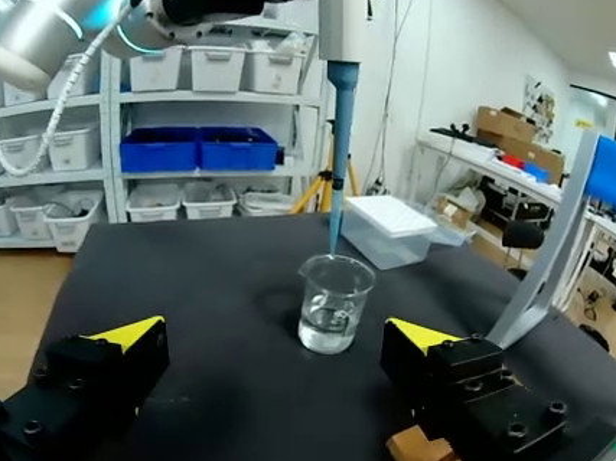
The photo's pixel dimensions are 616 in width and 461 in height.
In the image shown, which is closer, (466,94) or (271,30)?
(271,30)

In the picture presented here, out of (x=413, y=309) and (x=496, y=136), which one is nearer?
(x=413, y=309)

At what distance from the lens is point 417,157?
2561 mm

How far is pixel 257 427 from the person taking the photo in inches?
7.98

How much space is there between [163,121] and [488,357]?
217.3cm

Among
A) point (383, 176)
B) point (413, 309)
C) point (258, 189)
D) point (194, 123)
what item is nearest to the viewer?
point (413, 309)

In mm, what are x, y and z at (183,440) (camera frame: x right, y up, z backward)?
(-89, -163, -177)

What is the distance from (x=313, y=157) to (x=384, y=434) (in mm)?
1715

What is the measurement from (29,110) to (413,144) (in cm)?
297.7

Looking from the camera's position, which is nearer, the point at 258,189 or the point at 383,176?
the point at 258,189

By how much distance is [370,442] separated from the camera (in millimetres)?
198

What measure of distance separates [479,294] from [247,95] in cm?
140.8

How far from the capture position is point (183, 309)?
1.027ft

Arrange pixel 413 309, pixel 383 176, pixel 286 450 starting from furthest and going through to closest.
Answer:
pixel 383 176 > pixel 413 309 > pixel 286 450

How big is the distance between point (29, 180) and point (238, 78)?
4.351 ft

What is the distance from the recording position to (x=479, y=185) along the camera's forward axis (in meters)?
2.907

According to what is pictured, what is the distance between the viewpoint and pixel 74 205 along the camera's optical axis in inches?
57.74

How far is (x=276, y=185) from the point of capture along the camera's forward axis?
2219 millimetres

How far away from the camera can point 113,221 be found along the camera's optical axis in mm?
1477

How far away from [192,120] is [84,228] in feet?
3.427

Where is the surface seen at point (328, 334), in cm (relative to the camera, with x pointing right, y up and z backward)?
(2.0, -9.7, -27.3)

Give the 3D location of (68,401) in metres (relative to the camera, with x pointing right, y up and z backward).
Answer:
(-0.053, -0.041, -0.045)

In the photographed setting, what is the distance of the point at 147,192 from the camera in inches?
67.39
